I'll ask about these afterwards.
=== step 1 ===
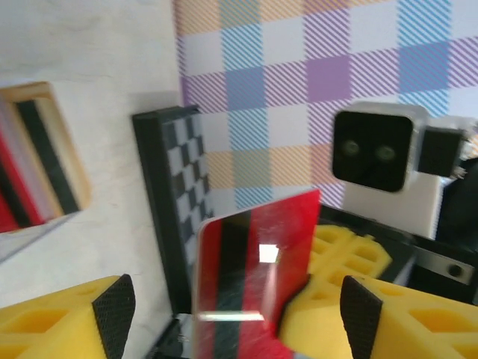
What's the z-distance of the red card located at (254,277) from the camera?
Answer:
about 9.3 cm
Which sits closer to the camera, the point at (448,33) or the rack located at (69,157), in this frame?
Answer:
the rack located at (69,157)
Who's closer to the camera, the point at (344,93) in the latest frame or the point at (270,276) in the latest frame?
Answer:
the point at (270,276) in the latest frame
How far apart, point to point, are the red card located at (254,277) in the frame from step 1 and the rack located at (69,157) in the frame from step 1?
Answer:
about 17.9 cm
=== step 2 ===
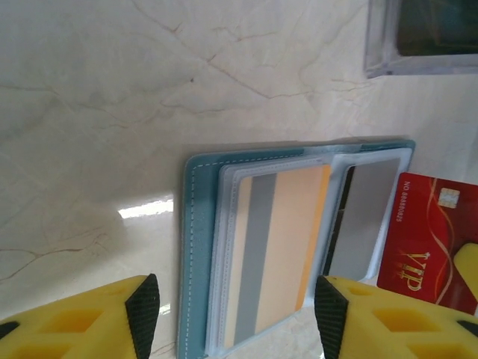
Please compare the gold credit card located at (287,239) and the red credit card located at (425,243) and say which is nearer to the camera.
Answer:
the gold credit card
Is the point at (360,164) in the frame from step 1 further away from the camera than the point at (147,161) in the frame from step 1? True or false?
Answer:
false
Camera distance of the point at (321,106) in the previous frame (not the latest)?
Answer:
about 61.4 cm
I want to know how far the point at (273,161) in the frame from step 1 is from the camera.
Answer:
about 65.7 cm
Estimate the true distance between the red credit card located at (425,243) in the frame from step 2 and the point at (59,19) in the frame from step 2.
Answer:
about 20.9 cm
